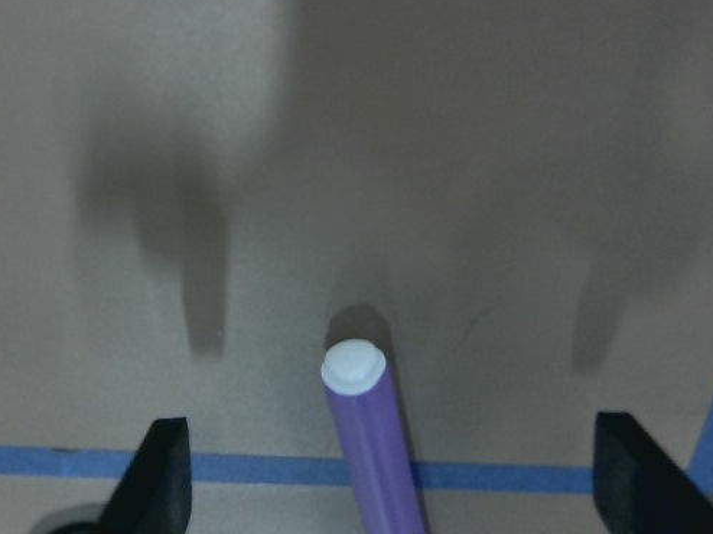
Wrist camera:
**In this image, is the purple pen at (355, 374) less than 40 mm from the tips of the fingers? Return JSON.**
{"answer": true}

